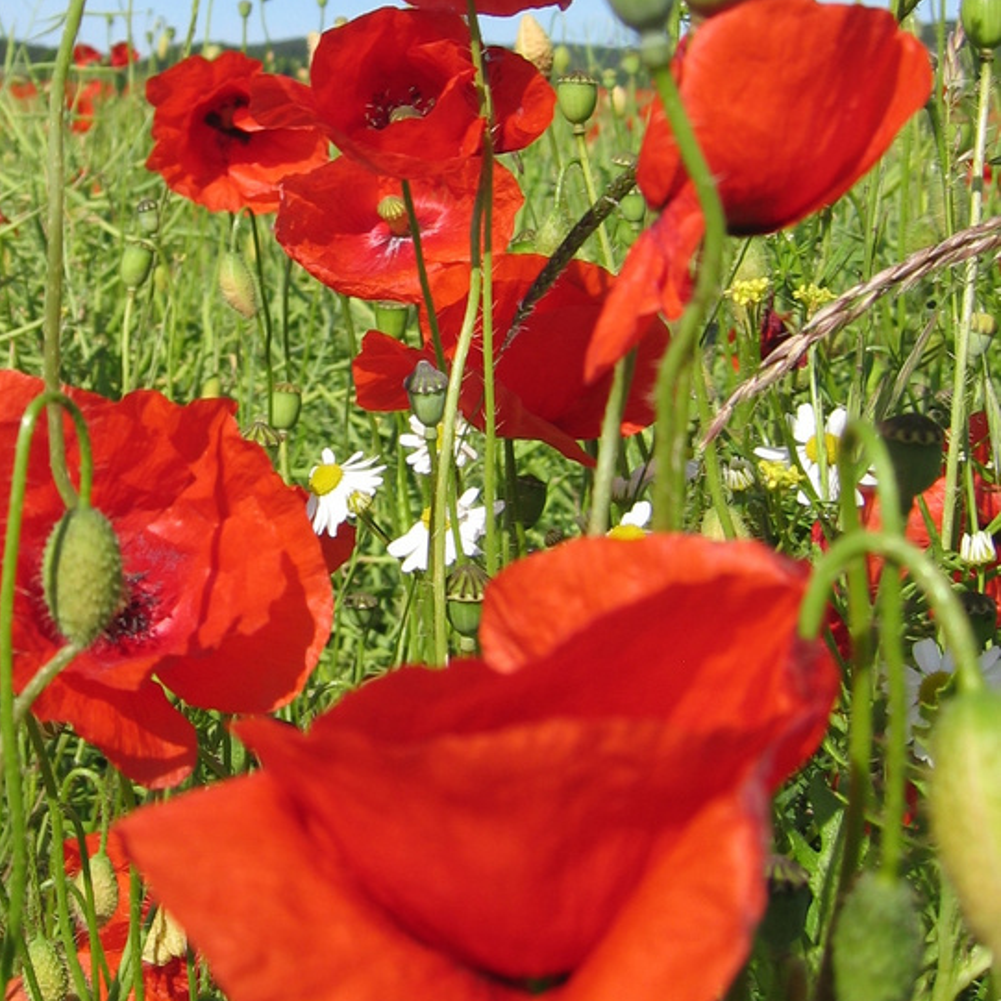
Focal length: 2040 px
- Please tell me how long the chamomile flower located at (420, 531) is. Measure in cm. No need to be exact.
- 3 centimetres.
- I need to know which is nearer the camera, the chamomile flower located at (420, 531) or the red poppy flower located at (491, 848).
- The red poppy flower.
